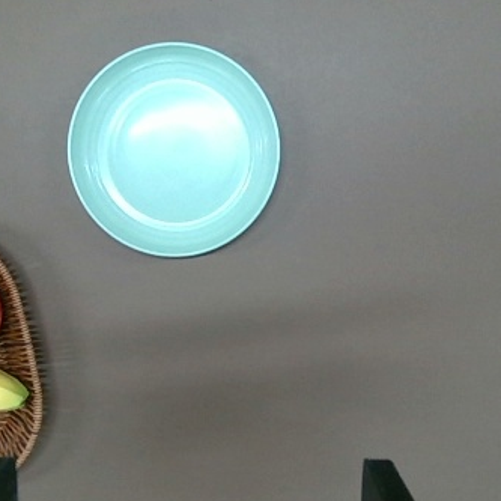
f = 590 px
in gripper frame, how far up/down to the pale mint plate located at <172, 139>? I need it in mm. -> 134 mm up
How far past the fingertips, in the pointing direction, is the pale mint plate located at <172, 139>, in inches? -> 16.1 in
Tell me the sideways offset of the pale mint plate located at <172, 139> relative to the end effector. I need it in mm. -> 45 mm left
